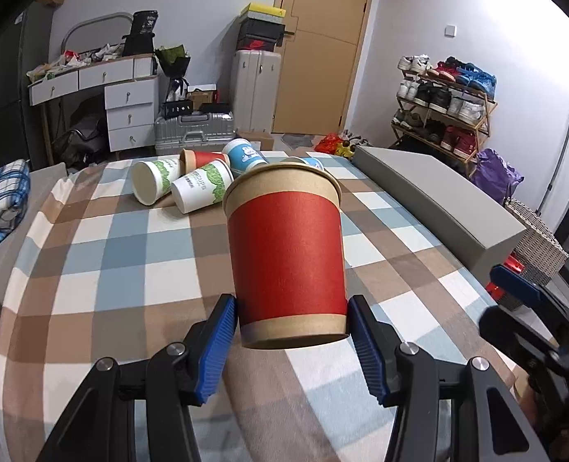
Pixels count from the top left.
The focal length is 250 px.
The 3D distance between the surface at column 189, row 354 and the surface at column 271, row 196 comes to eight centimetres.
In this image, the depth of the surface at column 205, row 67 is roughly one hundred sixty-five centimetres.
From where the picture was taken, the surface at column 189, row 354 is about seven centimetres away.
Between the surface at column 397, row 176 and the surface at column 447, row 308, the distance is thirty-two centimetres.
